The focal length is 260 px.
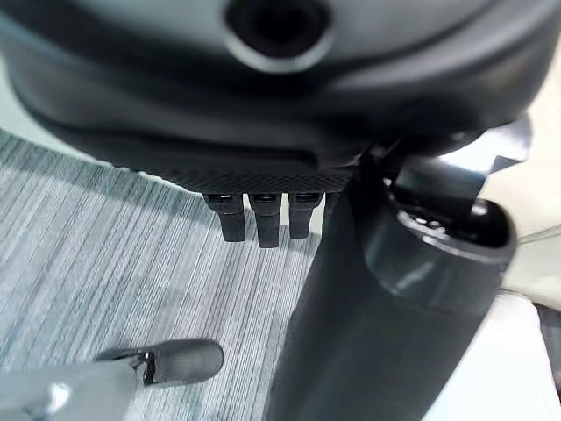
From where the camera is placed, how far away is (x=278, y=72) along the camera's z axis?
0.155 feet

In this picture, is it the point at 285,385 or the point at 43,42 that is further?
the point at 285,385

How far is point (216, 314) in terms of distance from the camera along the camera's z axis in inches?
19.53

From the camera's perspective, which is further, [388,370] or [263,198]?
[263,198]

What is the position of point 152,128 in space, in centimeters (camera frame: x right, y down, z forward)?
(-3.0, -2.0, 5.7)

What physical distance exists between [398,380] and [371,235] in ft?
0.133

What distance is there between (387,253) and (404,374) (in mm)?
34

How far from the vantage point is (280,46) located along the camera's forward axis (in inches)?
1.76

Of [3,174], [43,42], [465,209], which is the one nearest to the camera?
[43,42]

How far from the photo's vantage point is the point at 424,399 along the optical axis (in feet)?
0.247

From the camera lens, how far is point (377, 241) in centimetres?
6.5

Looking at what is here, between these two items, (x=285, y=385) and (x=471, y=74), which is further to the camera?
(x=285, y=385)

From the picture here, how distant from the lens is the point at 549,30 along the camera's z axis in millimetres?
44

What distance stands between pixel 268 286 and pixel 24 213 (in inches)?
17.09

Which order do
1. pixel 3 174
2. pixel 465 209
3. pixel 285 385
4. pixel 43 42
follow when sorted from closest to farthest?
pixel 43 42
pixel 465 209
pixel 285 385
pixel 3 174

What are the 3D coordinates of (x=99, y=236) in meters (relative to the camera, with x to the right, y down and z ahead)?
(-0.338, 0.027, 0.464)

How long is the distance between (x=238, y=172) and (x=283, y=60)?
0.034m

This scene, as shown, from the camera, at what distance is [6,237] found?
1.390ft

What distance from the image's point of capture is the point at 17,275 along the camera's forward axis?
41.7 cm

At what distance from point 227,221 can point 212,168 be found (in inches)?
3.06

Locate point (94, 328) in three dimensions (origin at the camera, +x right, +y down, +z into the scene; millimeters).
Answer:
(-326, 176, 434)

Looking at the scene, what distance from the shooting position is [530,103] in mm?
63
